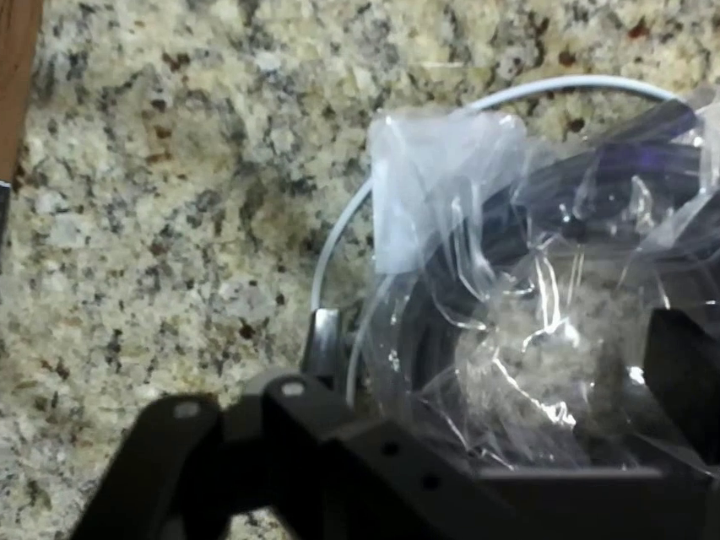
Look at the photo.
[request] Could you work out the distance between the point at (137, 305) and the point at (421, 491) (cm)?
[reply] 14.7
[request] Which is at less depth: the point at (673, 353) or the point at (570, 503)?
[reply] point at (570, 503)
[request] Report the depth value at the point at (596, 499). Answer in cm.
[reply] 9.0
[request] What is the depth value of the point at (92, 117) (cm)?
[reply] 19.0
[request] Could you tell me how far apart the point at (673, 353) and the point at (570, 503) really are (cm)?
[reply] 7.8
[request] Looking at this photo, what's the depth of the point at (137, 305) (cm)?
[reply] 20.5
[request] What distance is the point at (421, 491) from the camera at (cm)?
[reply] 8.3
